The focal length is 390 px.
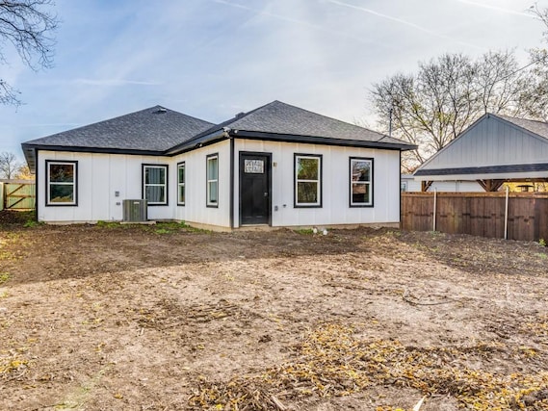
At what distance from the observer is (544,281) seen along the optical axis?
5.18m

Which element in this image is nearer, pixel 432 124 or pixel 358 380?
pixel 358 380

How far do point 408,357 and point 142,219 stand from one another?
39.5 feet

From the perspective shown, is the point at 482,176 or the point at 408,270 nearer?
the point at 408,270

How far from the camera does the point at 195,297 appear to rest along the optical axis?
422cm

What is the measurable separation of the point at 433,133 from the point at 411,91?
10.3 ft

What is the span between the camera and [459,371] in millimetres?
2451

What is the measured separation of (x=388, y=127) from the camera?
26027mm

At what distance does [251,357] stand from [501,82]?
86.9 ft

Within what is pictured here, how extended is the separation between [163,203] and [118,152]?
7.70ft

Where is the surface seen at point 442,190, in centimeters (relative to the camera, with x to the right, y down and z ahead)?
(1041, -96, 2391)

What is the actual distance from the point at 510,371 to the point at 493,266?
437cm

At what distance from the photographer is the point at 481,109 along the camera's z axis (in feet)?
80.2

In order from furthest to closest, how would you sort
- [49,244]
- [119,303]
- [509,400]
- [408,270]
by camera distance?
[49,244] → [408,270] → [119,303] → [509,400]

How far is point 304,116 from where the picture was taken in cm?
1239

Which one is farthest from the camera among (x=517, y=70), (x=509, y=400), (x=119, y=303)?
(x=517, y=70)

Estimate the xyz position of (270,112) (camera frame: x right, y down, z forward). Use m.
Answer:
(-0.12, -2.85, 11.83)

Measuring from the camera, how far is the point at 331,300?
4089 mm

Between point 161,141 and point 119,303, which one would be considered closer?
point 119,303

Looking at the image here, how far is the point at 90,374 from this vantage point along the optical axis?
241 cm

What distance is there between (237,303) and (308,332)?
1.08 meters

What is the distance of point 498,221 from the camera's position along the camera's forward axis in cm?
1032

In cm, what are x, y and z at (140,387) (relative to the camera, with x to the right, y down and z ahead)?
(-77, 105, 226)
